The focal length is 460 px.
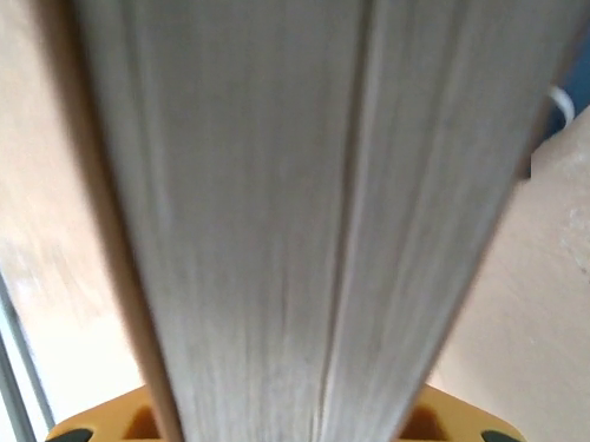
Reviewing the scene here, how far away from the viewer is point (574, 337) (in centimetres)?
32.7

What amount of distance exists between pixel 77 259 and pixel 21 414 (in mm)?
120

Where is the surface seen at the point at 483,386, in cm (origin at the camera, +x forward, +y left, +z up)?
(31.7, -12.8, -11.3)

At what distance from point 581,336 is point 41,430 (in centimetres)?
38.7

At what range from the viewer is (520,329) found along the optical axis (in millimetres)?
332

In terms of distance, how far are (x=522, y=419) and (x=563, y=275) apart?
111mm

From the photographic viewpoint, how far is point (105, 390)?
33.3 cm

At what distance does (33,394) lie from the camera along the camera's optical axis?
33.5cm

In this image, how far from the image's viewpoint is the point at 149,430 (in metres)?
0.070

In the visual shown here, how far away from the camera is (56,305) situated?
36.5cm

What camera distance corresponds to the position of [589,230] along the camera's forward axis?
1.183 feet

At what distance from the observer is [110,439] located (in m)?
0.061

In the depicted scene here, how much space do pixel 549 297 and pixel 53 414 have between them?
36.9 cm

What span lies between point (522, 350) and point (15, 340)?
1.239 feet

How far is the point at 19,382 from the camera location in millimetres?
340

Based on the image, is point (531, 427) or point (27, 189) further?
point (27, 189)

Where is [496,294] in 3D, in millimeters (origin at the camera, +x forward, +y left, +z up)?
(344, -149, -54)

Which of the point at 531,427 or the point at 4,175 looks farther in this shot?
the point at 4,175

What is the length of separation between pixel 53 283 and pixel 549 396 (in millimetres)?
379

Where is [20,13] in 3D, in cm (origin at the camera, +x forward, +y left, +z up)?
(52.9, 32.4, 24.5)
